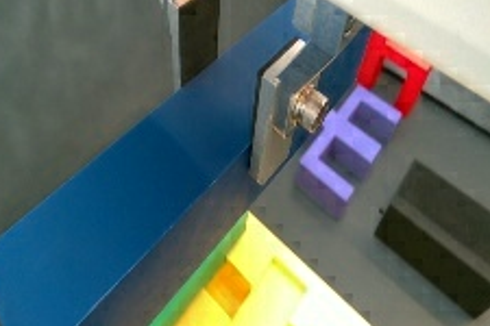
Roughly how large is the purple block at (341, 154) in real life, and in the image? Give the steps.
Physical span ~ 15.5 cm
Edge pixels: (313, 200), (376, 98)
Span in the image = sqrt((376 - 313)**2 + (200 - 98)**2) = 120 px
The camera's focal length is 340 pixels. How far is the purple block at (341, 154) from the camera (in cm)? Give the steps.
Depth = focal length * physical span / span in the image = 340 * 15.5 / 120 = 43.9 cm
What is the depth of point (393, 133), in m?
0.49
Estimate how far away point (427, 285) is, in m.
0.38
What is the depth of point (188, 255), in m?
0.15
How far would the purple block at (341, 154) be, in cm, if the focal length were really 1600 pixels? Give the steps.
Depth = focal length * physical span / span in the image = 1600 * 15.5 / 120 = 206.7 cm
